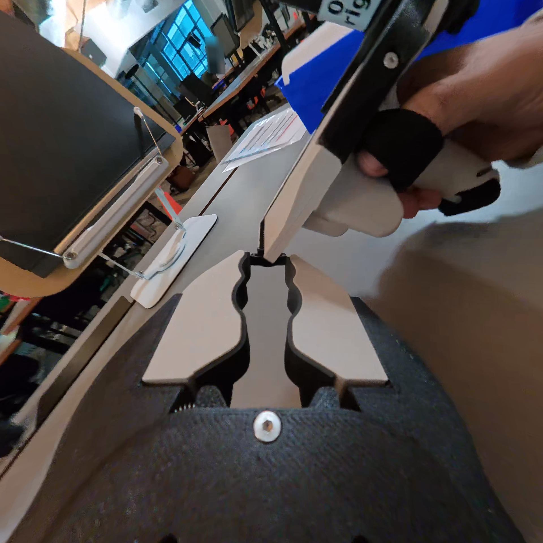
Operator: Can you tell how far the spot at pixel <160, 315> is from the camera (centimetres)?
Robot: Roughly 8.4 centimetres.
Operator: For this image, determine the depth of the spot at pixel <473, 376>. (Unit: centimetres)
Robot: 12.1 centimetres, roughly.
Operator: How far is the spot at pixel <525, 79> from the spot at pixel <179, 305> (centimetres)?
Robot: roughly 16.8 centimetres
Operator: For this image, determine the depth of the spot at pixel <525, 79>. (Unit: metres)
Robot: 0.094 metres from the camera.
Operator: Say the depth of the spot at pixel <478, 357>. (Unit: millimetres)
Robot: Somewhere near 124 millimetres.
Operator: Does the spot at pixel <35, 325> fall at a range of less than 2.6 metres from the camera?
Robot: yep
